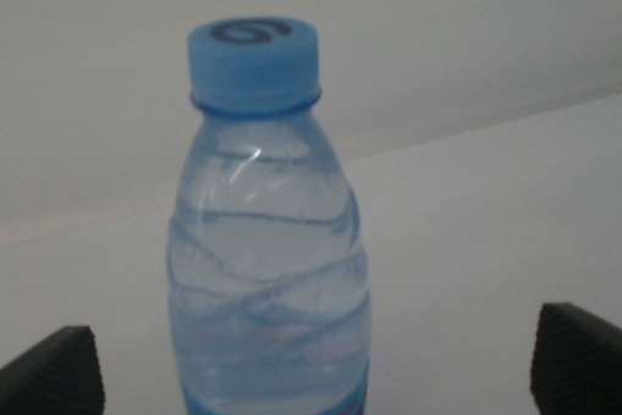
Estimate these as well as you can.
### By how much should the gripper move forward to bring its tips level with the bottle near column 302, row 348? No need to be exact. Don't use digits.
Thirteen centimetres.

